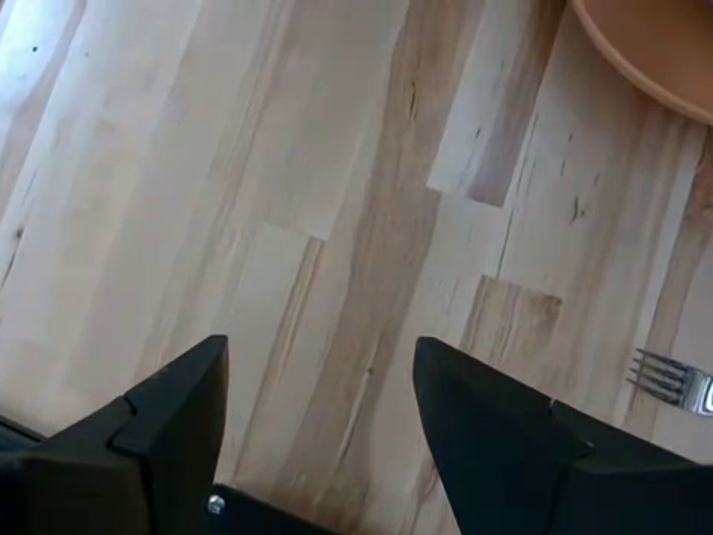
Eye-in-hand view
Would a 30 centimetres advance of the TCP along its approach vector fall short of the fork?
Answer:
no
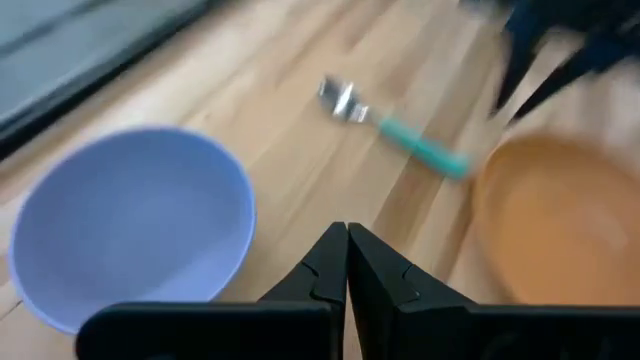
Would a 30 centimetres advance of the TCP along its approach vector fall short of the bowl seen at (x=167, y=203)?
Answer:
no
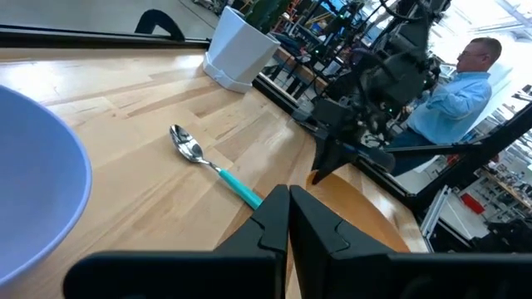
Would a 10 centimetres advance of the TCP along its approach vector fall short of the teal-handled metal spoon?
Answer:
yes
